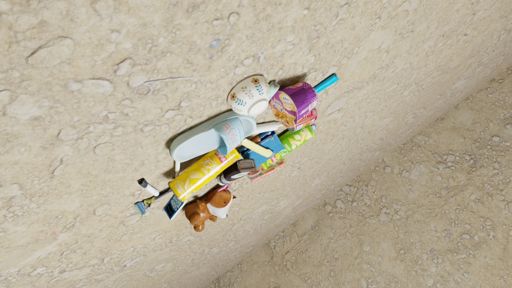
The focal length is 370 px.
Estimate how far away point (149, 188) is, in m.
1.041
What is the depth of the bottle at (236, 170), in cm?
121.6
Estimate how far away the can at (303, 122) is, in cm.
116.1
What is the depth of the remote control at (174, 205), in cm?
122.4
